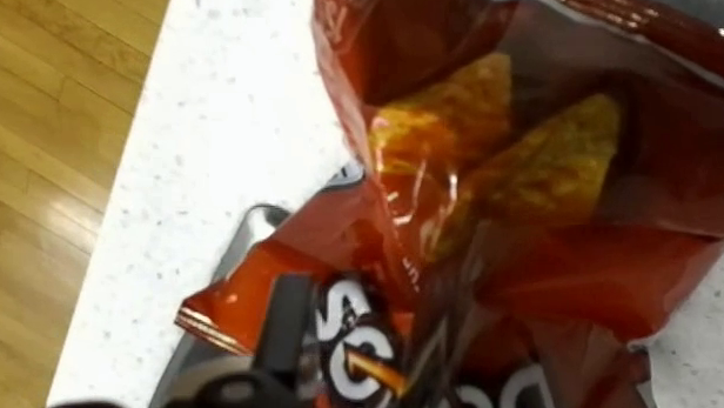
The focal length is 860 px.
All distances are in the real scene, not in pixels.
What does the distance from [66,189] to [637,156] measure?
133.0 centimetres

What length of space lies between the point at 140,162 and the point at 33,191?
125.3 cm

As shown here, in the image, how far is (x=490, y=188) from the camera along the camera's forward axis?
154 millimetres

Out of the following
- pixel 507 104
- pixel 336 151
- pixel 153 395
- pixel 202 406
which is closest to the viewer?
pixel 202 406

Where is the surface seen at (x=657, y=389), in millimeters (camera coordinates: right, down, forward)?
(82, 51, 236)

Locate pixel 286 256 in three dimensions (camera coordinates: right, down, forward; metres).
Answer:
(-0.017, 0.012, 0.193)

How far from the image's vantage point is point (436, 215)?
0.493ft

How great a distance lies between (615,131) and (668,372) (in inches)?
3.86

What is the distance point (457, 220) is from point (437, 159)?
1.1 centimetres

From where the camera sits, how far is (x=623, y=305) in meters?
0.185

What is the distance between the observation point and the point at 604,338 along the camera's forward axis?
189mm

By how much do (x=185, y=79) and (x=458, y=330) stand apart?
0.109 metres

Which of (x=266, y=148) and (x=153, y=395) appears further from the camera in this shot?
(x=153, y=395)

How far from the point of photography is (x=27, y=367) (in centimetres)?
165.7

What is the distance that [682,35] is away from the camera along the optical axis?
0.529 feet

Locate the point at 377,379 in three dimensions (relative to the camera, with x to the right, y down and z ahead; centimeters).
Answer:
(0.3, 3.3, 16.2)

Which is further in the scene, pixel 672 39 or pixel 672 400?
pixel 672 400

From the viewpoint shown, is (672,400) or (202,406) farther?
(672,400)

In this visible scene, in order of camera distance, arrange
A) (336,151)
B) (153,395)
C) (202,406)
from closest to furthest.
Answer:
1. (202,406)
2. (336,151)
3. (153,395)

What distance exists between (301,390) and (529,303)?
0.063 meters

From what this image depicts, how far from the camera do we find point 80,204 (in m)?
1.390

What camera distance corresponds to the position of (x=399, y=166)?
0.506 ft

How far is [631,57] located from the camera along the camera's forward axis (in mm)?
164
